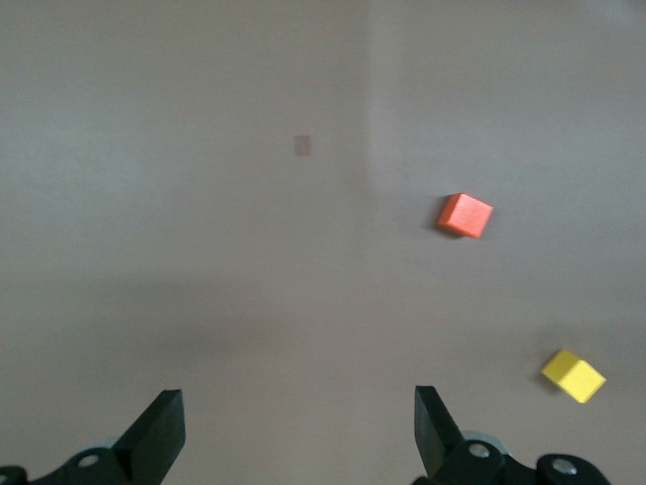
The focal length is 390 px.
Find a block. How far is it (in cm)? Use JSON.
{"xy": [566, 369], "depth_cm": 58.0}
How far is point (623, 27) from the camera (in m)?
0.58
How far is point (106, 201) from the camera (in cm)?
58.1
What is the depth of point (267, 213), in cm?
58.8
